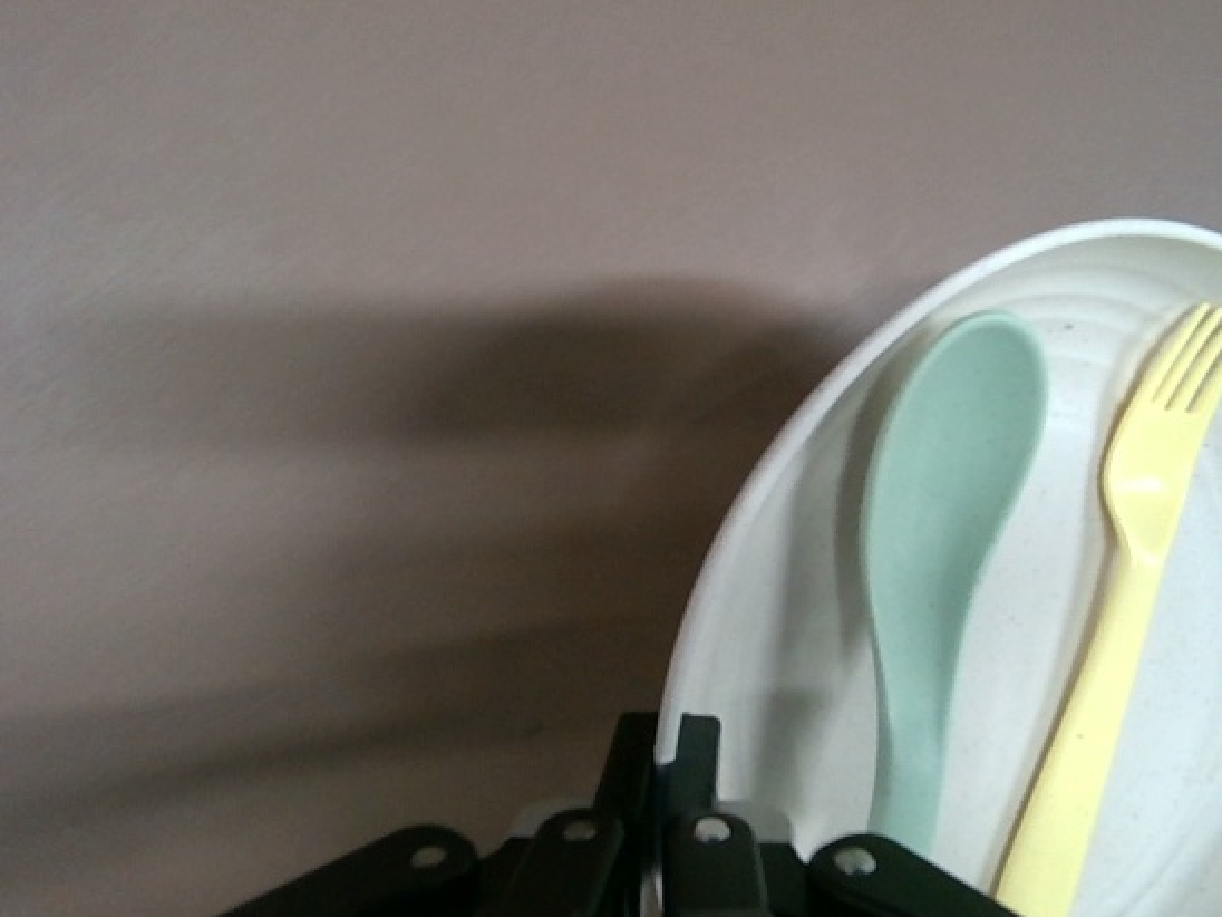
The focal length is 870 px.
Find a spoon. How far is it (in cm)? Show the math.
Location: (959, 438)
Edge pixels: (878, 735), (990, 313)
Size in pixels = √((990 − 878)² + (735 − 313)²) = 437 px
Actual size ≈ 8.8 cm
Distance = focal length × actual size ÷ size in pixels = 870 × 8.8 ÷ 437 = 17.5 cm
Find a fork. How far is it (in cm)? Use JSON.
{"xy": [1151, 451], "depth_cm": 19.5}
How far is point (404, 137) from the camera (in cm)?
19.0
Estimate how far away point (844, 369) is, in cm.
15.9
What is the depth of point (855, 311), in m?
0.246
